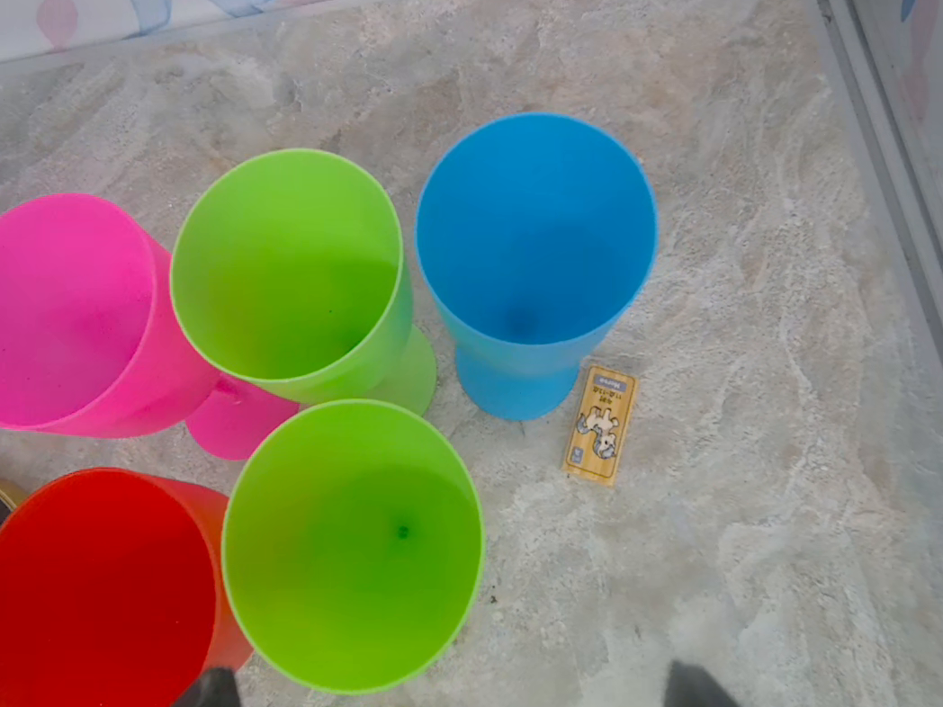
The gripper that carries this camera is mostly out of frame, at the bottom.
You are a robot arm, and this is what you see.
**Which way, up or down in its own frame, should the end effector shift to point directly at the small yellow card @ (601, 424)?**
down

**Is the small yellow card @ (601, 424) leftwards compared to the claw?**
no

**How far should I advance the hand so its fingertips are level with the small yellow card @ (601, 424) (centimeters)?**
22.4 centimeters

